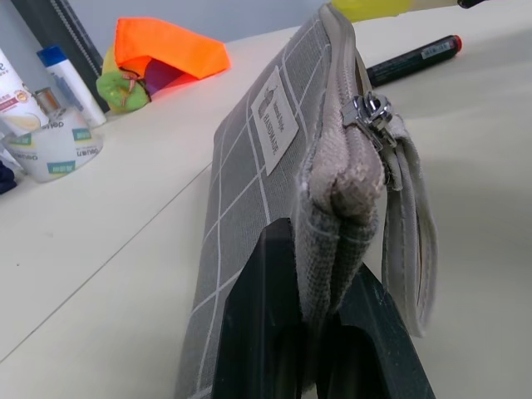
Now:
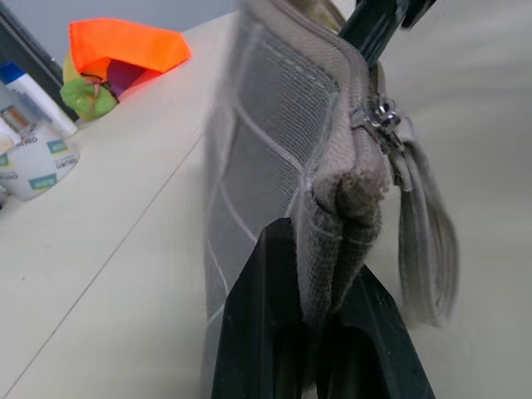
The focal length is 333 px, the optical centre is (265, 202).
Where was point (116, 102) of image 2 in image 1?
[148, 100]
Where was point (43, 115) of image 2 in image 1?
[75, 102]
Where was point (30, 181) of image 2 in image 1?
[48, 164]
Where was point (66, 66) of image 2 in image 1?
[107, 58]
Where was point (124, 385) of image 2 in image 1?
out of view
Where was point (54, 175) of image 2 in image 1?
[73, 162]
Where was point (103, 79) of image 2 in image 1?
[140, 76]
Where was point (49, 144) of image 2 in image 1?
[74, 131]
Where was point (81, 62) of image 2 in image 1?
[121, 57]
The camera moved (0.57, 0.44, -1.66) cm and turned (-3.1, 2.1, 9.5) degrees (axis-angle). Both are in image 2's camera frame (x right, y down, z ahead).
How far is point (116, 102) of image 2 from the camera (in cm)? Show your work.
In image 1: (148, 100)
Lens distortion: small
With the camera's turn undone = (148, 100) rotated by (3.1, -2.1, -9.5) degrees = (115, 101)
Parallax in x = 115 - 116 = -1 px, too small to triangulate
Depth by eye ≈ 56.2 cm
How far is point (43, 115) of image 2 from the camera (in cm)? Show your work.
In image 1: (75, 102)
Lens distortion: small
With the camera's turn undone = (75, 102) rotated by (3.1, -2.1, -9.5) degrees = (39, 115)
Parallax in x = 39 - 43 = -4 px, too small to triangulate
Depth by eye ≈ 52.5 cm
